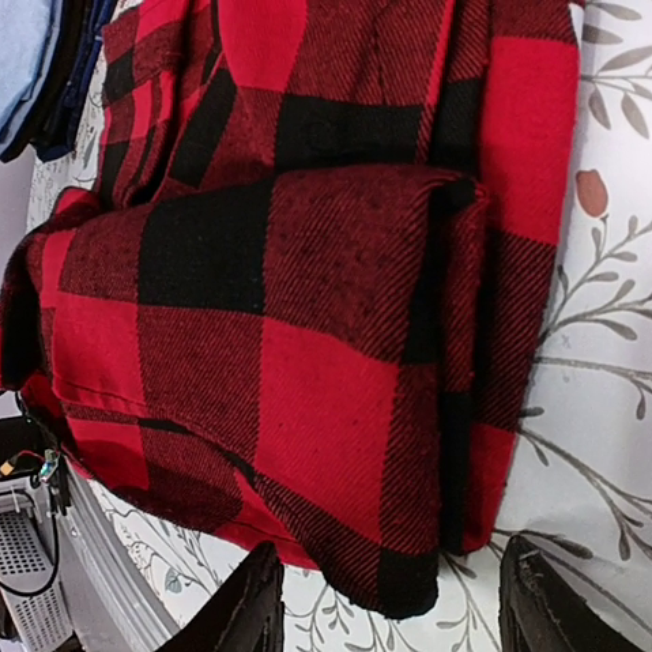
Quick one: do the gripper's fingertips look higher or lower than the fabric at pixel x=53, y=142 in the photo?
The gripper's fingertips are lower in the photo.

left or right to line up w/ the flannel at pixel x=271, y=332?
It's left for the flannel at pixel x=271, y=332.

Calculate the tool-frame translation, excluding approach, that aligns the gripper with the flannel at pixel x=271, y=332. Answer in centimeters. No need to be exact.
Move 2 centimeters to the left and 5 centimeters up.

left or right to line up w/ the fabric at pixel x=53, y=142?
It's left for the fabric at pixel x=53, y=142.

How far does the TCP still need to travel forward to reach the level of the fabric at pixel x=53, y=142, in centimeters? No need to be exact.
26 centimeters more.

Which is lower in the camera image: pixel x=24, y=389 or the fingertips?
The fingertips are lower in the camera image.

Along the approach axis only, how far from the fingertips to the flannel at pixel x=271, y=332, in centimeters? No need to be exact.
Looks like 2 centimeters.

